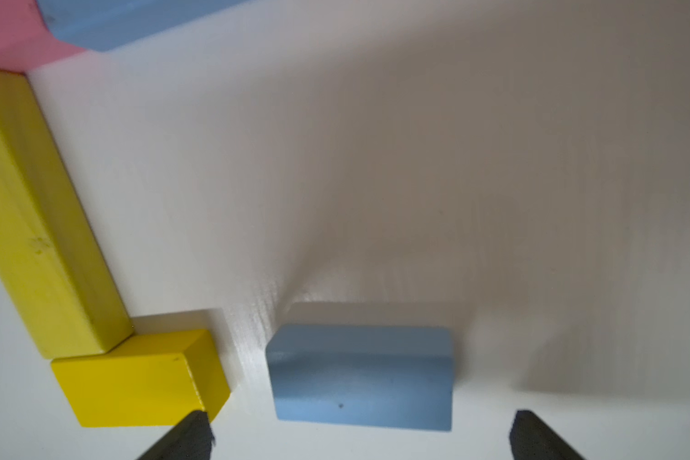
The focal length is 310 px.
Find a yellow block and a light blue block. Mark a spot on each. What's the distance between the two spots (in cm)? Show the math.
Yellow block: at (141, 385), depth ≈ 11.5 cm
Light blue block: at (372, 375), depth ≈ 9.6 cm
Offset in the image plane ≈ 8.7 cm
Depth offset = 11.5 - 9.6 = 1.9 cm
Straight-line distance = √(offset in the image plane² + depth offset²) = √(8.7² + 1.9²) = 8.9 cm
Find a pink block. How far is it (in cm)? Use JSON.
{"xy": [7, 39], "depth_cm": 8.1}
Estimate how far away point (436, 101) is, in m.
0.09
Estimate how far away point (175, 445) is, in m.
0.08
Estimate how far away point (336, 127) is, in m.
0.09
